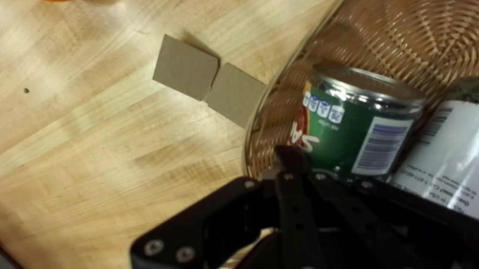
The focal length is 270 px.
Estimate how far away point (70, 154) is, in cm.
33.8
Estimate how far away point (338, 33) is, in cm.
18.5
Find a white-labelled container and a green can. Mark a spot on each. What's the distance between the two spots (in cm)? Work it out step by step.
White-labelled container: at (438, 160), depth ≈ 14.3 cm
Green can: at (336, 130), depth ≈ 14.8 cm
Offset across the image ≈ 5.3 cm
Depth offset = 14.8 − 14.3 = 0.5 cm
Distance = √(offset across the image² + depth offset²) = √(5.3² + 0.5²) = 5.3 cm
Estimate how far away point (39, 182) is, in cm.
38.0
